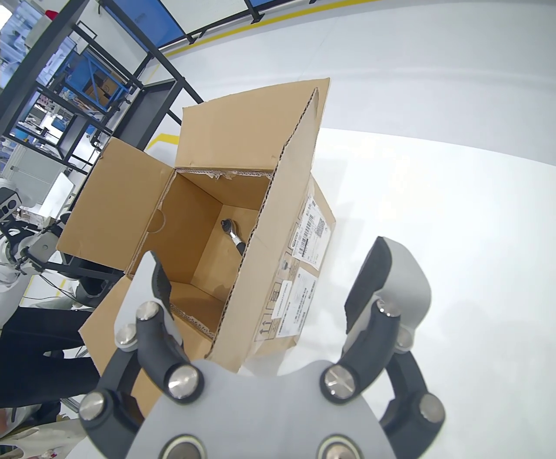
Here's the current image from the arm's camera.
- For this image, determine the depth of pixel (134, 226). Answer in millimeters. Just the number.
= 388
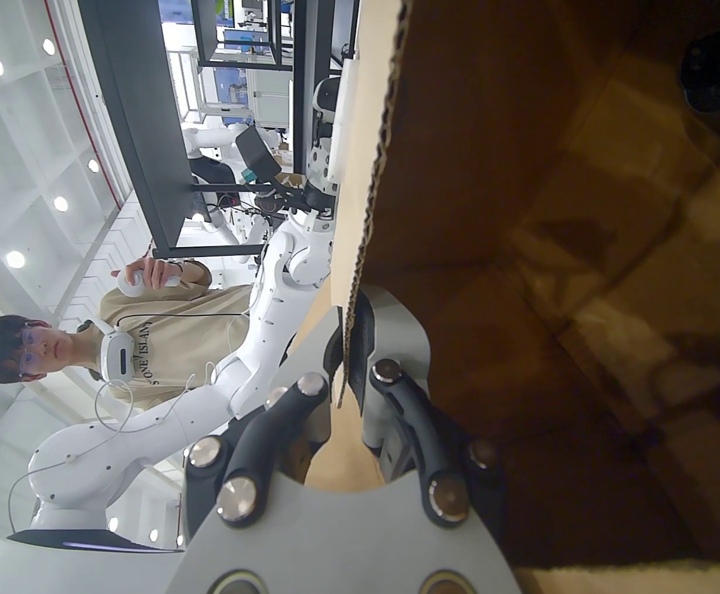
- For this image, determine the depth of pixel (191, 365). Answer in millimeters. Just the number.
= 763
